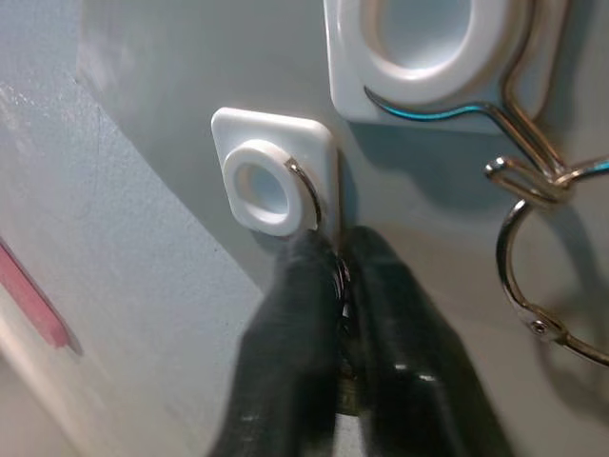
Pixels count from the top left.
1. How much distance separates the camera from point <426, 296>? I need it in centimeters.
approx. 7.9cm
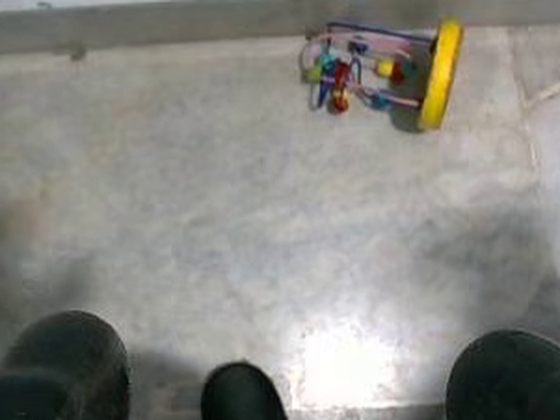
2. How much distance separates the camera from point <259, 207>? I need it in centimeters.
approx. 67.8cm
